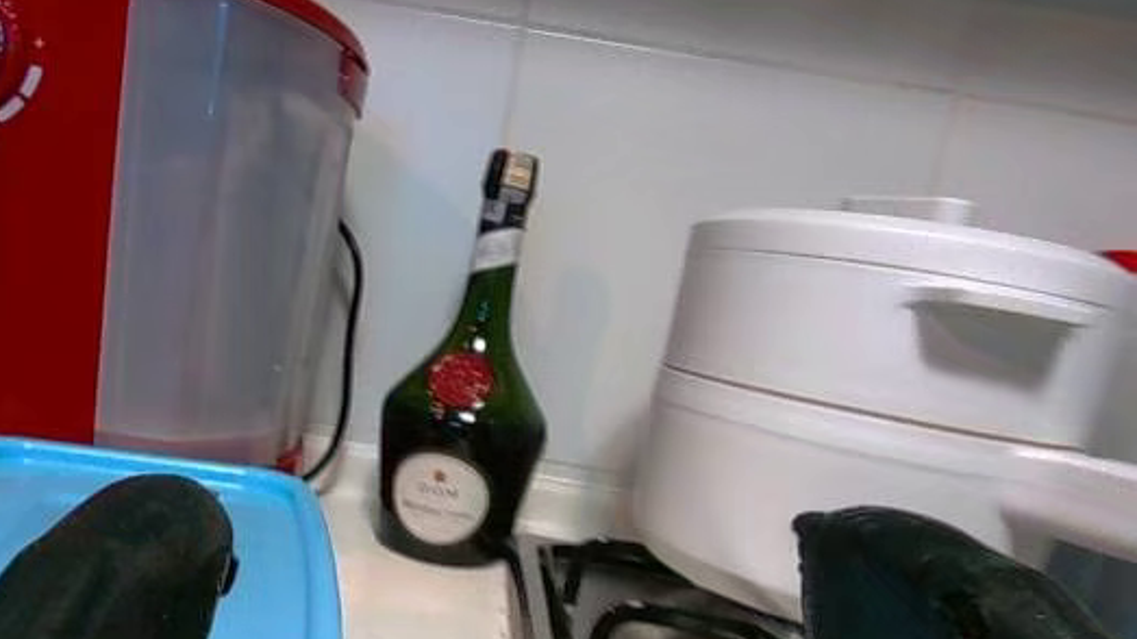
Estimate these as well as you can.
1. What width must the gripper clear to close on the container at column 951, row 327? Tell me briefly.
Probably around 0.076 metres.
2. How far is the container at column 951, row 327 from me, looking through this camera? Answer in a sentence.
That's 0.334 metres.
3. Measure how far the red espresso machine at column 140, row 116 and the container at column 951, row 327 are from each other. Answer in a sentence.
I'd say 0.334 metres.
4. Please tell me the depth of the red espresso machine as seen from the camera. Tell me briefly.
0.365 metres or so.
